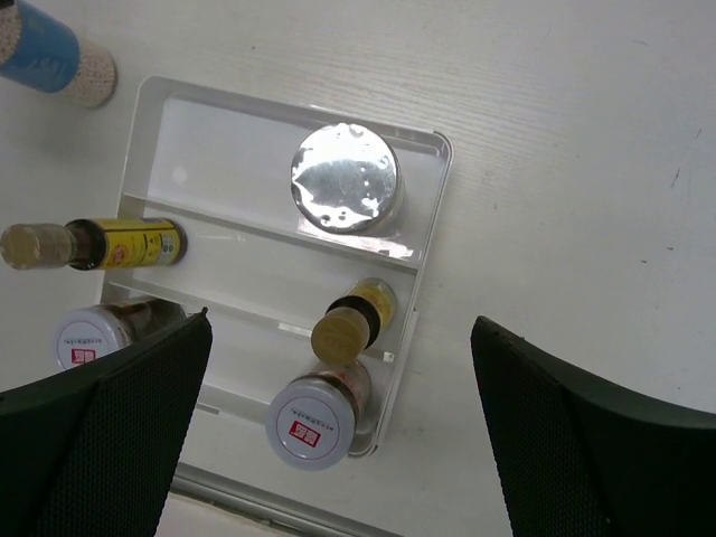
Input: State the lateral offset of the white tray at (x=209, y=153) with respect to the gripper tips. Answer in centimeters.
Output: 12.9 cm to the left, more or less.
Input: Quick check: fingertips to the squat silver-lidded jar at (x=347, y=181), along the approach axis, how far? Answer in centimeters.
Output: Close to 9.8 cm.
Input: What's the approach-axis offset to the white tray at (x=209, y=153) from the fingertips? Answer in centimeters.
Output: I'd say 25.0 cm.
